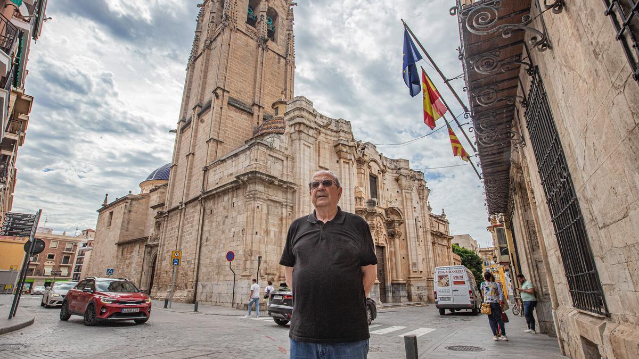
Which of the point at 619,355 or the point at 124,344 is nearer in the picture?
the point at 619,355

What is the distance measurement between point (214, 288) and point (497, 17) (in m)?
17.6

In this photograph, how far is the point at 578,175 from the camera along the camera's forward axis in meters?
3.43

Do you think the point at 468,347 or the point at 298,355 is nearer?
the point at 298,355

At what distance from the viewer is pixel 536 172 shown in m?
5.48

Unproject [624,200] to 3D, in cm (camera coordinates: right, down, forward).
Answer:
(251, 17, 251)

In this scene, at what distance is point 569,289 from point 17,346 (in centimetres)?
962

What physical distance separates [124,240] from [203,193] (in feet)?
57.7

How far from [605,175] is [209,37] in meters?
29.7

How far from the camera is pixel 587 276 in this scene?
3768 mm

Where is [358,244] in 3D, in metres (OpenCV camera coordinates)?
(0.27, 0.44, 2.09)

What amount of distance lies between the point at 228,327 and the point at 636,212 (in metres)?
9.03

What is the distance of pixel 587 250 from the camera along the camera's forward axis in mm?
3598

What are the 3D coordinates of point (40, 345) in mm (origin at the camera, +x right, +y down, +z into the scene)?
(-5247, 3137, 5758)

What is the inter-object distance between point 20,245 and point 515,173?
57.0 m

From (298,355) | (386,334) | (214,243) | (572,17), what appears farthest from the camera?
(214,243)

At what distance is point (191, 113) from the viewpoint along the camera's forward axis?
25.3 m

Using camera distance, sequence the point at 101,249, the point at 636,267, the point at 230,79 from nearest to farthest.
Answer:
the point at 636,267 < the point at 230,79 < the point at 101,249

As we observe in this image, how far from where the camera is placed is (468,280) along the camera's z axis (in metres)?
14.5

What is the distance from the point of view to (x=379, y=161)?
1056 inches

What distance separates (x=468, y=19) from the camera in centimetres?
383

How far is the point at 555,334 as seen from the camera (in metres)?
7.78

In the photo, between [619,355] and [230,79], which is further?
[230,79]
